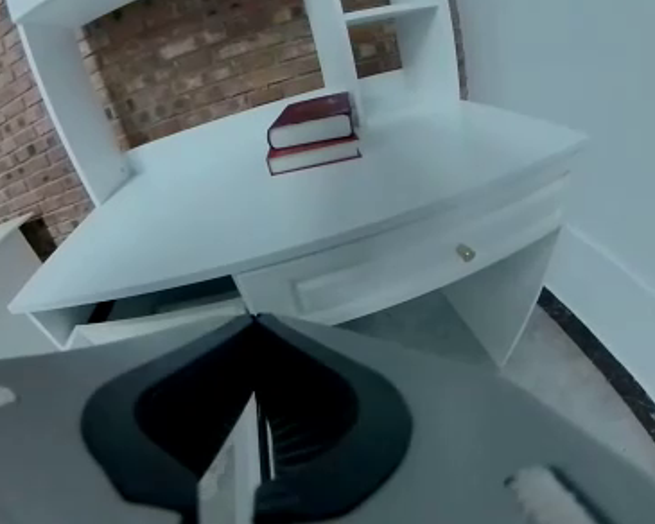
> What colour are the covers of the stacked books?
The book covers are dark red.
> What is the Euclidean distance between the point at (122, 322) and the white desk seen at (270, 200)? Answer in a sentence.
I get 0.340m.
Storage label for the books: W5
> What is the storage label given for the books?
The storage label for the books is W5.
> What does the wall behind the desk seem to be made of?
It seems to be made of brick.
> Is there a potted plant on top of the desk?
No, there is no potted plant on the desk.
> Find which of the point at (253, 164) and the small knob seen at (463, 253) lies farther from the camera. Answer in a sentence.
That would be the point at (253, 164).
